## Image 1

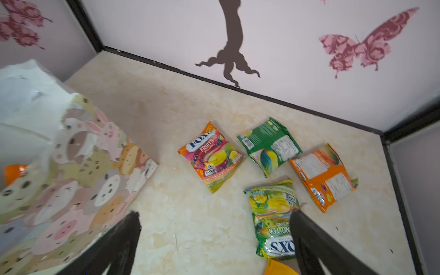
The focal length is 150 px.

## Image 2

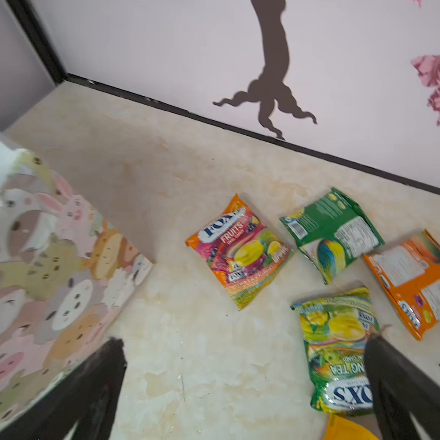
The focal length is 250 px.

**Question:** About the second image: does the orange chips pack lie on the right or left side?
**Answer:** right

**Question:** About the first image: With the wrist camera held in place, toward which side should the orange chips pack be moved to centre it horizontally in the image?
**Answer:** left

